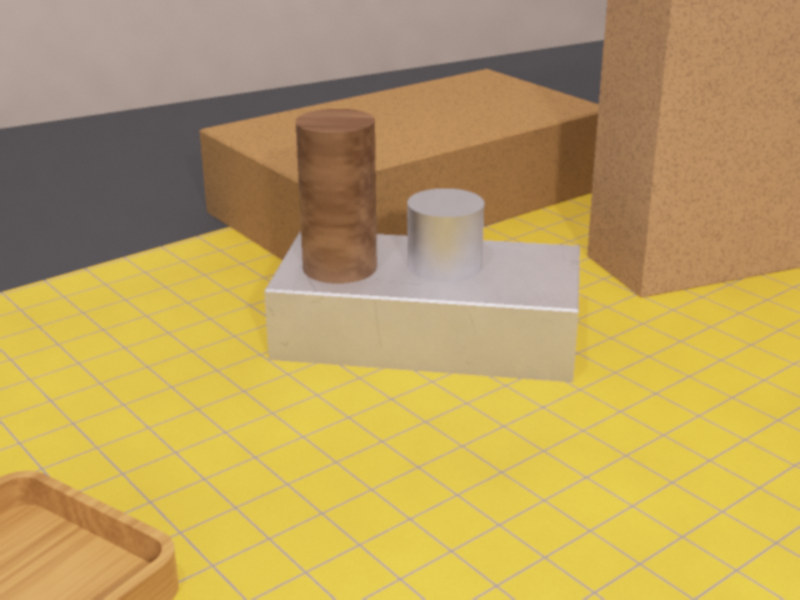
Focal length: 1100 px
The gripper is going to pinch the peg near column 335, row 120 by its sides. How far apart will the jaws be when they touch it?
2.2cm
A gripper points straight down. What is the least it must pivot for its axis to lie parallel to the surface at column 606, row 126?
0°
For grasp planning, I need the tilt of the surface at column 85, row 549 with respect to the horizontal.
0°
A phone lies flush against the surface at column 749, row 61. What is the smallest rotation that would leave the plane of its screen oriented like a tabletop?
90°
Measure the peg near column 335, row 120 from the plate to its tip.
4.6cm
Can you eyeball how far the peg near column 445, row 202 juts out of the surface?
2.0cm
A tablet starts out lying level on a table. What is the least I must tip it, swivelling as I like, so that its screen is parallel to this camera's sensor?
63°
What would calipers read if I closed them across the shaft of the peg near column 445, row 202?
2.2cm
